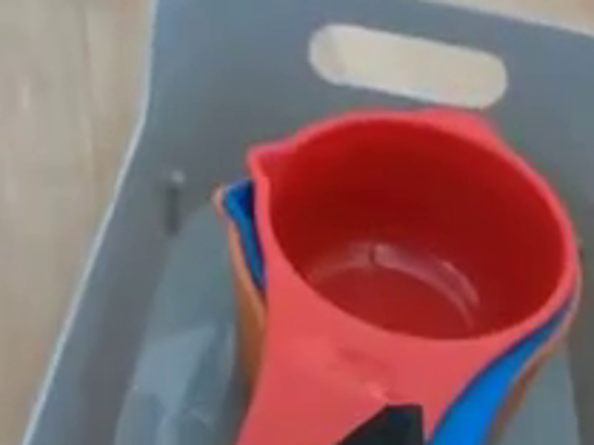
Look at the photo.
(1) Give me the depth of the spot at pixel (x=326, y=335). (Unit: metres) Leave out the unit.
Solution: 0.185
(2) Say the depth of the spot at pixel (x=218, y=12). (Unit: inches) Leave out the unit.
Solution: 10.3
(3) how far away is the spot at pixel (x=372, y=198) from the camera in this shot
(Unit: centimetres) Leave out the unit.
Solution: 24.4
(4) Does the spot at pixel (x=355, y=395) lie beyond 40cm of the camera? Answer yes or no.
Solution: no
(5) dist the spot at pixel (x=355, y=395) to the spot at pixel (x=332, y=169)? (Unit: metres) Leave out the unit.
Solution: 0.075
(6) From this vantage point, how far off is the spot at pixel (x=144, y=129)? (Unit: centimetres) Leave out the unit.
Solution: 24.5
